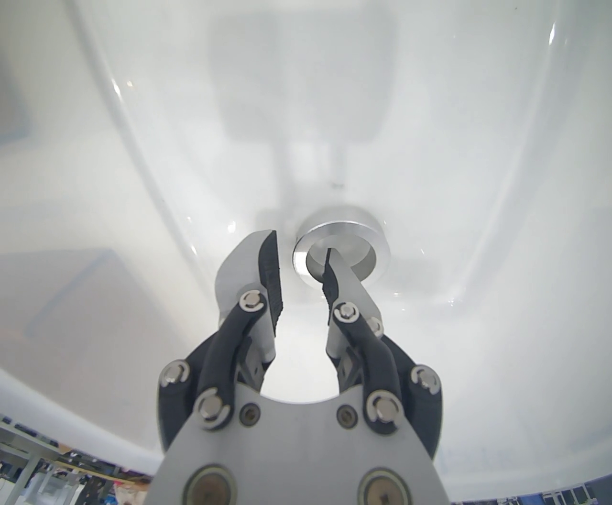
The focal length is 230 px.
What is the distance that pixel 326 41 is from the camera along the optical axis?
0.078m

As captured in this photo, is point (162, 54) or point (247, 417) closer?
point (247, 417)

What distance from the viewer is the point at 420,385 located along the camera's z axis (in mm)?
69

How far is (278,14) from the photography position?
0.242 ft

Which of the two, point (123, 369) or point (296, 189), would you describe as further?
point (123, 369)

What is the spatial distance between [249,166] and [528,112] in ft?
0.392

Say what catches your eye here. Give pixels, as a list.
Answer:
- clear tray (142,168)
- metal ring (377,238)

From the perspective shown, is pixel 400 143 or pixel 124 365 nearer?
pixel 400 143

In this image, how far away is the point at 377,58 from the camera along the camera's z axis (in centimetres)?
7.9

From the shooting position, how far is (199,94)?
0.299 ft

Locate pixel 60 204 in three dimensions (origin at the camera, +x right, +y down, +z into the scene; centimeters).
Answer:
(-14.7, -3.2, 13.2)

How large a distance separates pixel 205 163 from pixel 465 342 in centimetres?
22.4

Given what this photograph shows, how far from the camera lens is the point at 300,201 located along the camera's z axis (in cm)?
11.7

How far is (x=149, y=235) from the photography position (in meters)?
0.140

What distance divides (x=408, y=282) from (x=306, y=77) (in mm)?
125

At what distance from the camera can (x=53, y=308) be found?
113mm

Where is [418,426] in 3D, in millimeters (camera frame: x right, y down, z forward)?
(33, 47, 60)

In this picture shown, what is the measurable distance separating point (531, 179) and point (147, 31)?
0.175m
